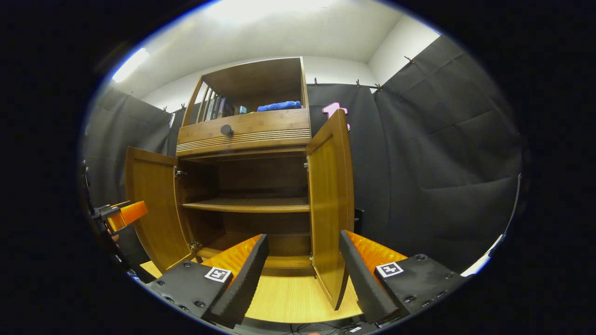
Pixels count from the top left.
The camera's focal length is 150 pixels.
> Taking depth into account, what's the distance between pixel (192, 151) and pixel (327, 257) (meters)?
My estimate is 0.614m.
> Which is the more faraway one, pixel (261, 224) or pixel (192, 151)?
Pixel (261, 224) is the more distant one.
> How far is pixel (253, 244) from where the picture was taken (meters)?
Roughly 0.118m.
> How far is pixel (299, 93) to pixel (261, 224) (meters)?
It comes to 1.009m.
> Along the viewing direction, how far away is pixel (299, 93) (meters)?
Looks like 0.881m.
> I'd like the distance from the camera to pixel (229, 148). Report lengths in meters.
I'd say 0.475m.
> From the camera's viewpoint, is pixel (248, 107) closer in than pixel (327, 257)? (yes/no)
No
